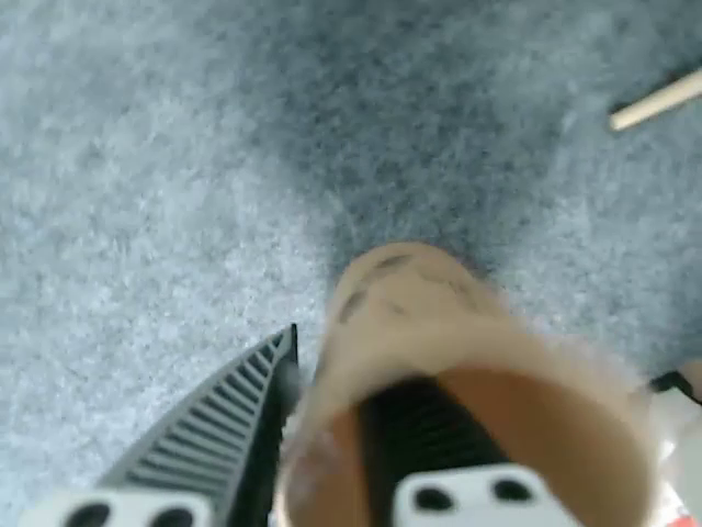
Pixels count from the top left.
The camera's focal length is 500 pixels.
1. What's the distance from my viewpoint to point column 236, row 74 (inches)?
About 5.9 in.
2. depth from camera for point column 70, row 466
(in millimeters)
About 207 mm.
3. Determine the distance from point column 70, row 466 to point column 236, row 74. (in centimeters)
About 17.2 cm.
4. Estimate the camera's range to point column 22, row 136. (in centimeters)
About 15.6 cm.
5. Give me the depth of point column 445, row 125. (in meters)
About 0.148 m.
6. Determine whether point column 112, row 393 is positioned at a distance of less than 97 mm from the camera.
No.
